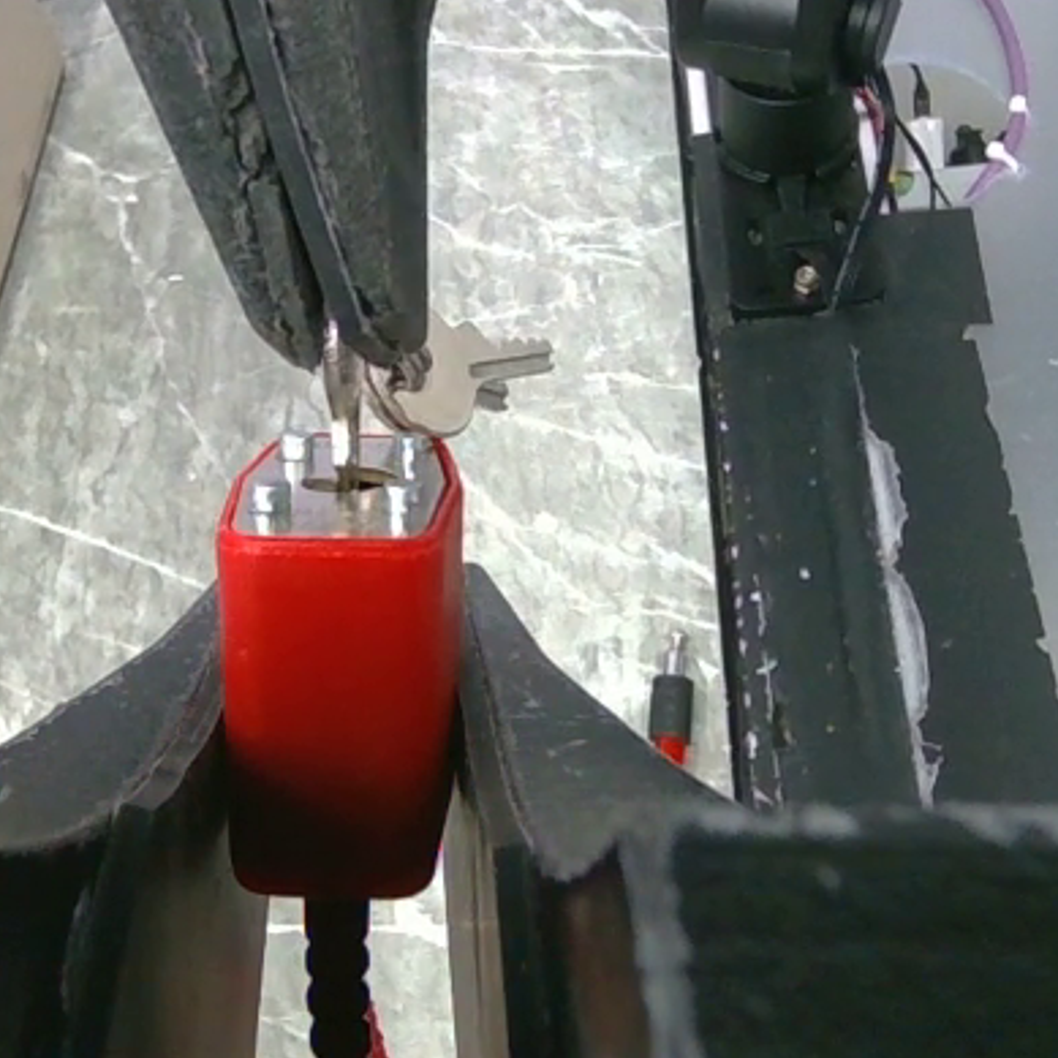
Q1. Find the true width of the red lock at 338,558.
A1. Probably around 1.8 cm.

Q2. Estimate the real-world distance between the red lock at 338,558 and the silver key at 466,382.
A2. The distance is about 2.8 cm.

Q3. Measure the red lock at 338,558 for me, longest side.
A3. 3.2 cm or so.

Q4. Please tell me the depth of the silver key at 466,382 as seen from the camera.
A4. Approximately 10.6 cm.

